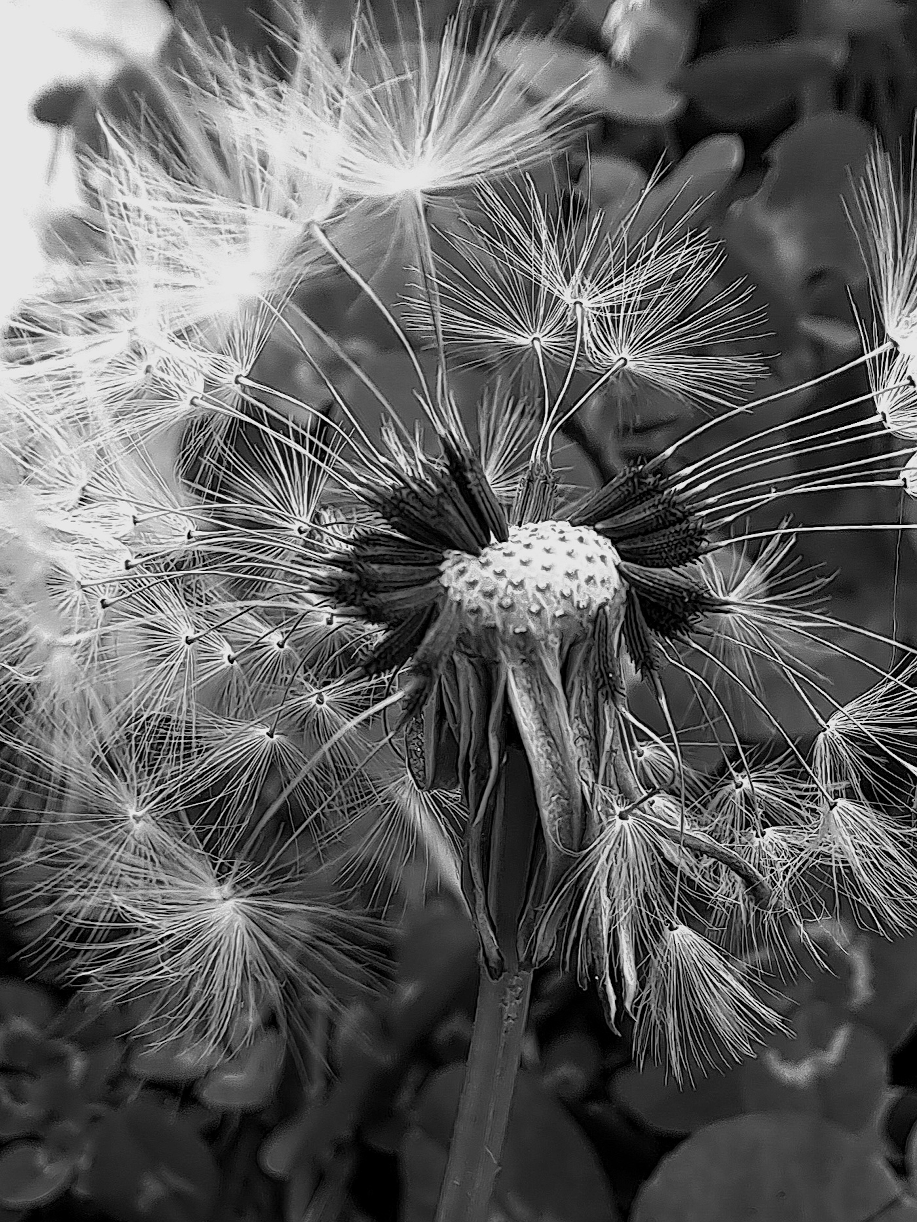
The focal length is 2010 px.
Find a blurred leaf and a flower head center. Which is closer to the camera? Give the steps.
Blurred leaf: at (774, 1078), depth ≈ 9.5 cm
Flower head center: at (536, 583), depth ≈ 7.5 cm
Comparison: 7.5 < 9.5
Closer to the camera: flower head center
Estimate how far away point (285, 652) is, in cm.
9.1
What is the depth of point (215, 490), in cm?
9.6
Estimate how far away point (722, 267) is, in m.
0.095
